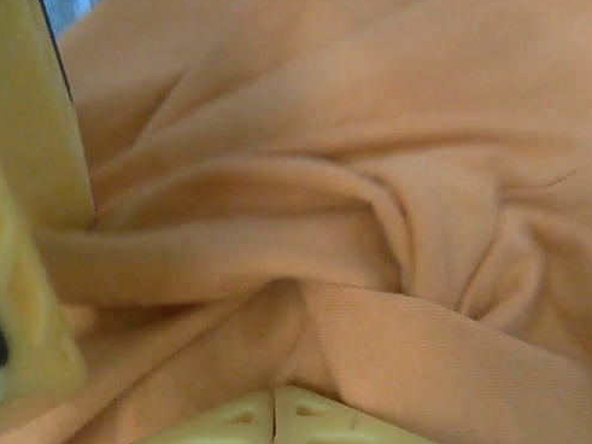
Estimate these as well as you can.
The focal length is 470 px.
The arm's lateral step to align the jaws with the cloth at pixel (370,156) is 2.6 cm to the right.
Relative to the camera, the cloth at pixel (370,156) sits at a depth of 12.3 cm.
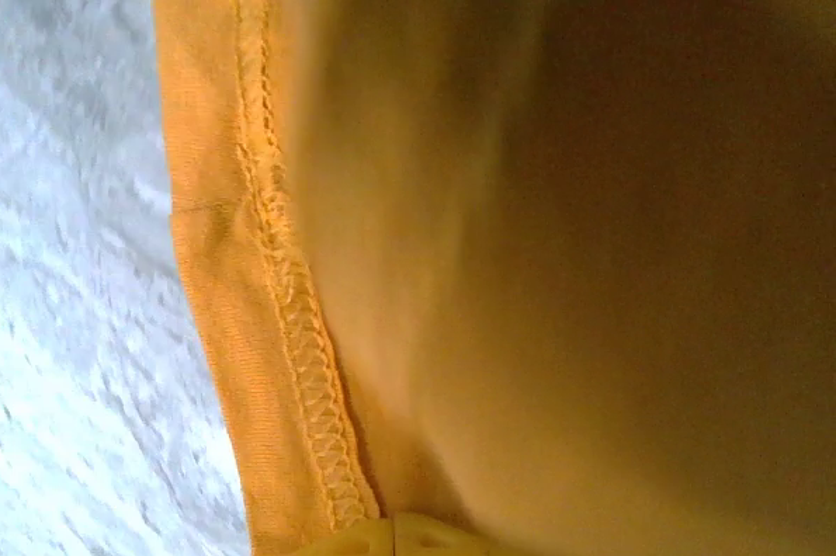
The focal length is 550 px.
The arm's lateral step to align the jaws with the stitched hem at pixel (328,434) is 1.1 cm to the left.
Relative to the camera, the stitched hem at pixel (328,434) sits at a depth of 9.4 cm.
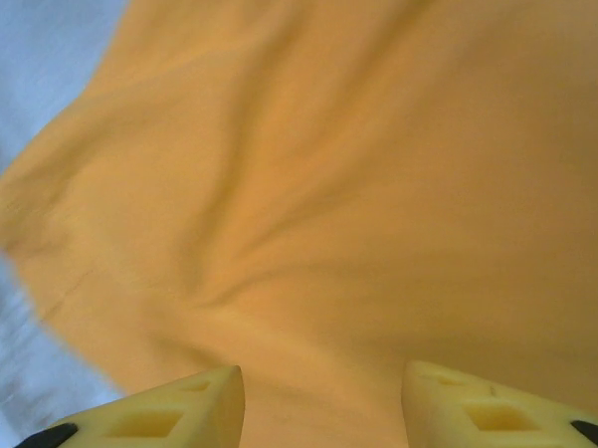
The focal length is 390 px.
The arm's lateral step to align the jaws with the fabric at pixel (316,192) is 0.2 cm to the left.
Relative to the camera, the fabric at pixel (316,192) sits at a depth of 17.0 cm.
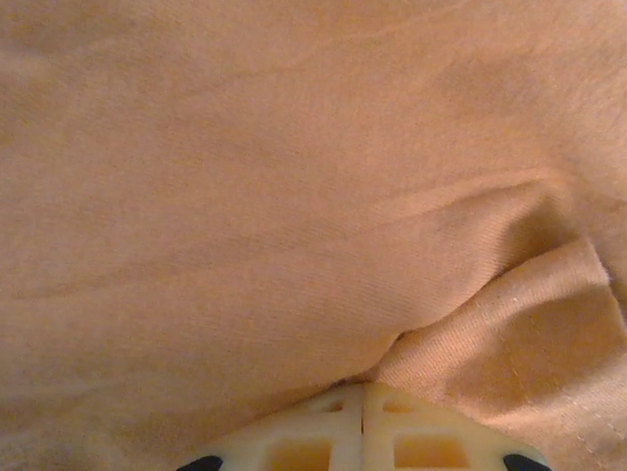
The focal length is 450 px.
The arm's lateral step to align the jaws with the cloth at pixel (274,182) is 1.5 cm to the left.
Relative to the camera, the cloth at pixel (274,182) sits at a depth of 7.7 cm.
